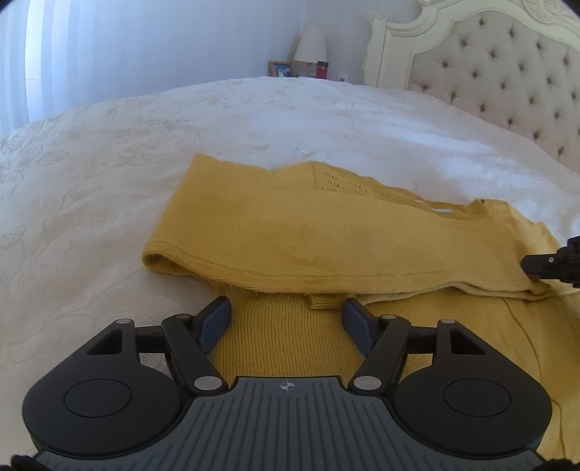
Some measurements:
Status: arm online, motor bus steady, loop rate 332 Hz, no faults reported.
Q: If you stretched a string from point <248, 266> straight to point <175, 93>, how long would it be?
A: 20.1 in.
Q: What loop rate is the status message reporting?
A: 332 Hz
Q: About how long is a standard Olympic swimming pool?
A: An Olympic swimming pool is 50 metres long.
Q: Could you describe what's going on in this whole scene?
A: A mustard yellow piece of clothing or fabric lies partly folded on a bed with a white cover. Black gripper parts reach in from the bottom and the right edge. Behind the bed are a tufted headboard, a small lamp and a pale curtain.
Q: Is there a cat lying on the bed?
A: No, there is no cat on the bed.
Q: closer to camera: point <175, 93> or the white bedspread at <108, 152>?
A: The white bedspread at <108, 152>.
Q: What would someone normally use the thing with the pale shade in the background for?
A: It is a lamp, normally used to light up a room.
Q: Which is farther out, the point at <290, 232> or the lamp at <310, 45>?
A: The lamp.
